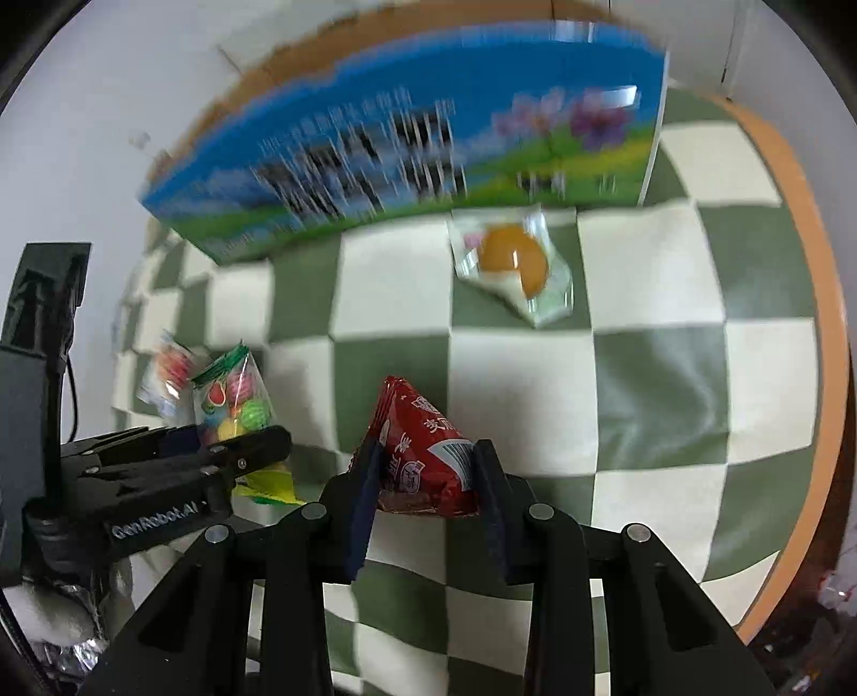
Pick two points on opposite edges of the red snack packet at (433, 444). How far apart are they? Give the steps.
Real span ≈ 3.1 cm
Edge pixels: (384, 449), (471, 442)
Apparent span = √((471 − 384)² + (449 − 442)²) = 87 px
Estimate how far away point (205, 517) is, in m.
0.089
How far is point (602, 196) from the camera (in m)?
0.159
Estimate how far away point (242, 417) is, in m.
0.150
